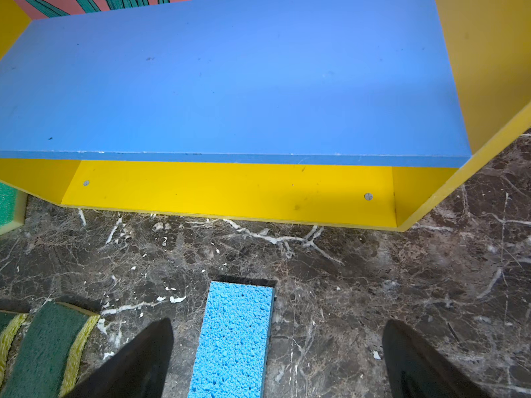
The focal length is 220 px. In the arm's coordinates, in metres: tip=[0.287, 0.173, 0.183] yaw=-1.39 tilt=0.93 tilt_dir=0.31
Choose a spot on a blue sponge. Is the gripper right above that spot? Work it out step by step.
Blue sponge: pixel (228, 373)
Spot straight below the gripper: (300, 326)
Error right in the image ≈ -0.075 m
Error up in the image ≈ -0.040 m
Image right, in the arm's axes = (cos(yaw), sin(yaw)) = (cos(-1.39), sin(-1.39)) = (0.180, -0.984)
Image up, in the arm's axes = (-sin(yaw), cos(yaw)) = (0.984, 0.180)
Move = error right · image right + error up · image up = -0.075 · (0.180, -0.984) + (-0.040) · (0.984, 0.180) = (-0.053, 0.067) m
Goal = tip + move = (0.287, 0.173) + (-0.053, 0.067) = (0.234, 0.240) m
Distance to move = √((-0.053)² + 0.067²) = 0.085 m
Lined up (within 0.02 m)? 0.085 ≥ 0.02, so no
